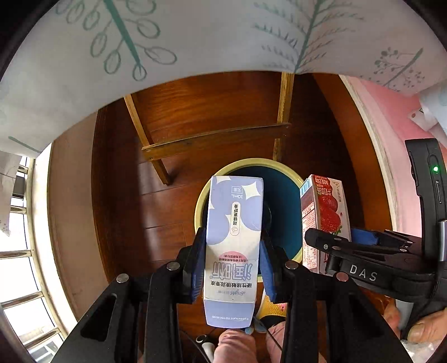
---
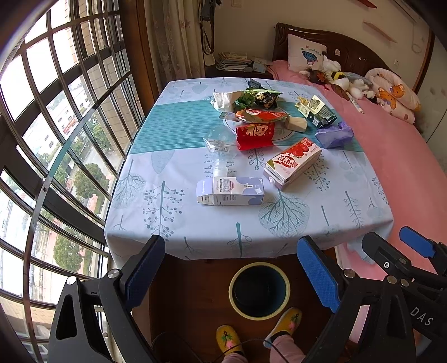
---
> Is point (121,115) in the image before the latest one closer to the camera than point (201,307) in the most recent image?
yep
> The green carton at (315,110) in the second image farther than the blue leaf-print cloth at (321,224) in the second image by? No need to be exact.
about 142 millimeters
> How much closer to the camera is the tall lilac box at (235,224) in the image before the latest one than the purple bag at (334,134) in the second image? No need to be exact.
247 millimeters
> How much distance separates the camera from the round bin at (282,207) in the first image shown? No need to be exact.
about 441 millimeters
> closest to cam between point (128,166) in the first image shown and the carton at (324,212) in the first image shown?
the carton at (324,212) in the first image shown
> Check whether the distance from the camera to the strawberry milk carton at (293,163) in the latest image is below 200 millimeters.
nope
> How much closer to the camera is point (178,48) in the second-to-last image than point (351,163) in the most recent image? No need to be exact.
317 millimeters
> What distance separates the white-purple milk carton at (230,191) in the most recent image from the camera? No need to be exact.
about 283 millimeters
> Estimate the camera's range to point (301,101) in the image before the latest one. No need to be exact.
about 644 millimeters
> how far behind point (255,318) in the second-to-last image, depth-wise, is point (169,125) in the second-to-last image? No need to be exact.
about 124 millimeters
